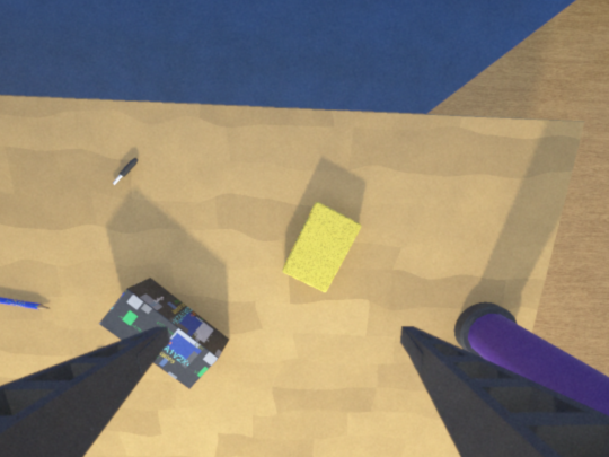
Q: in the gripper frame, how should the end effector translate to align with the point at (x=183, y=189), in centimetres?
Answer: 17 cm to the left; 7 cm up
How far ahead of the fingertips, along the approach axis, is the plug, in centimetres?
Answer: 27 cm
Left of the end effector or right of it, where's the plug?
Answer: left
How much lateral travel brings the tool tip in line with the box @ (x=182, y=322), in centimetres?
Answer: 17 cm to the left
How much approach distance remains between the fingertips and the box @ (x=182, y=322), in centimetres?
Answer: 23 cm
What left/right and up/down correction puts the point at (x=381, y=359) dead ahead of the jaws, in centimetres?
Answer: 14 cm to the right; 20 cm down
